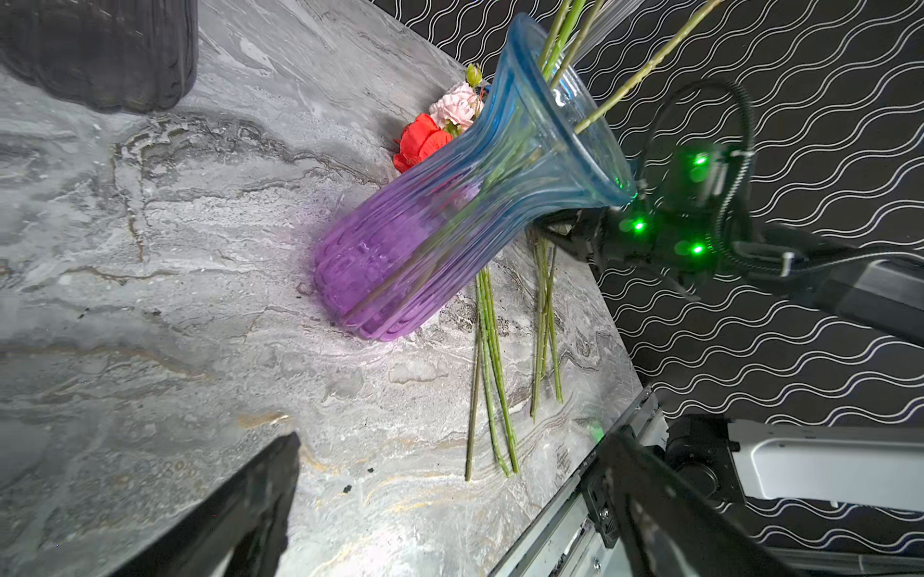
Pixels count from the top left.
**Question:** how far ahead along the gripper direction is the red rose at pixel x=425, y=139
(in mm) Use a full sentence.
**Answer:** Along where the gripper points, the separation between its tips and the red rose at pixel x=425, y=139 is 346 millimeters.

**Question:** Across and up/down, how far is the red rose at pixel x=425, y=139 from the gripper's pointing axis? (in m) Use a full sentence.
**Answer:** The sideways and vertical offset from the gripper's axis to the red rose at pixel x=425, y=139 is 0.036 meters left and 0.048 meters up.

